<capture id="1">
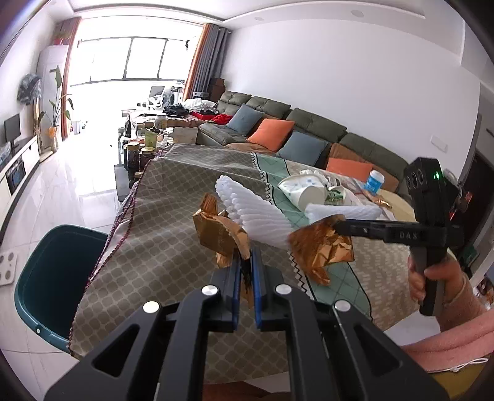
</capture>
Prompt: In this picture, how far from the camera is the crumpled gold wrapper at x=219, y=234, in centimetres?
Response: Roughly 11.8 cm

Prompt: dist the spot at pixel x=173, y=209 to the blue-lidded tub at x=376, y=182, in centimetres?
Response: Roughly 62.7 cm

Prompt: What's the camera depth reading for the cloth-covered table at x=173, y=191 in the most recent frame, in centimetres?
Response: Roughly 26.5 cm

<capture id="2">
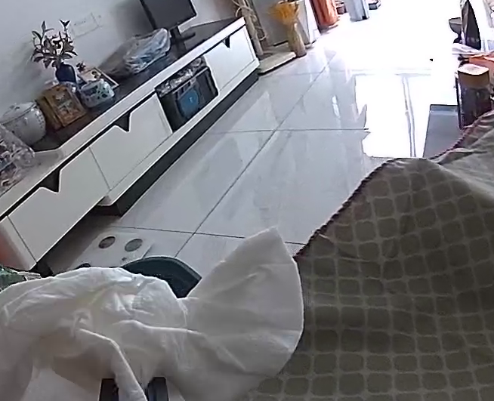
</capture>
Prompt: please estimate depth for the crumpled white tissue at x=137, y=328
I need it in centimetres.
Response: Roughly 11.4 cm

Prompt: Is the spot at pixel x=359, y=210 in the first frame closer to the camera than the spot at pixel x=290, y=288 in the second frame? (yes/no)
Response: No

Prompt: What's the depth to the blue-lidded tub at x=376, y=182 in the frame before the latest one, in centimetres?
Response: Roughly 54.4 cm

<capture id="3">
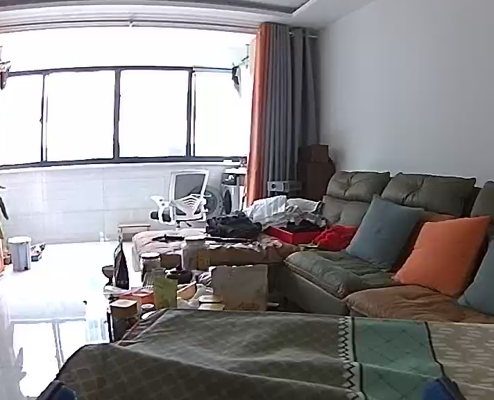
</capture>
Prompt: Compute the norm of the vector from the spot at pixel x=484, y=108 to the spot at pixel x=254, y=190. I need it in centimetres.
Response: Roughly 227.5 cm

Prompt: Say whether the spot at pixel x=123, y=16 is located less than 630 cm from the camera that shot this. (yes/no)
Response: Yes

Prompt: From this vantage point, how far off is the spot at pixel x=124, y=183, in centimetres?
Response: Roughly 487.8 cm

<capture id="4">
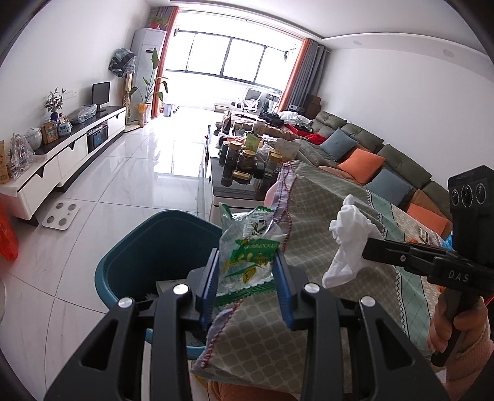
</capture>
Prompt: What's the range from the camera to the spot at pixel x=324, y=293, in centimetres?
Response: Roughly 7.4 cm

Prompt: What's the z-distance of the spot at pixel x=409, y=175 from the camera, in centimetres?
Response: Roughly 134.8 cm

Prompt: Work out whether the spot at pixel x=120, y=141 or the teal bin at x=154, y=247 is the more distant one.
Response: The spot at pixel x=120, y=141

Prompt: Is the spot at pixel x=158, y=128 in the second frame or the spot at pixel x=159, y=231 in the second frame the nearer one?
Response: The spot at pixel x=159, y=231 in the second frame

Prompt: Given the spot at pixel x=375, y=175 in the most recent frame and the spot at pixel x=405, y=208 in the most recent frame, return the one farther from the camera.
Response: The spot at pixel x=375, y=175 in the most recent frame

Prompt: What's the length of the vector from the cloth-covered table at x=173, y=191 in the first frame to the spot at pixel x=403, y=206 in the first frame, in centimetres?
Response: Roughly 83.7 cm

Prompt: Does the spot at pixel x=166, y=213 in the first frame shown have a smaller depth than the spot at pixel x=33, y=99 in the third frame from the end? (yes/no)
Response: Yes

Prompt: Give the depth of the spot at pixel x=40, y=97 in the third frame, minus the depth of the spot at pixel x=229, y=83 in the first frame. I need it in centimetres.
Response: 153.5 cm

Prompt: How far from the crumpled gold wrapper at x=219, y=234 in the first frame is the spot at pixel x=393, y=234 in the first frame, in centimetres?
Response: Roughly 16.9 cm

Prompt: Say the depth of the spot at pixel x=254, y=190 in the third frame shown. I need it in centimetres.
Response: Roughly 393.8 cm

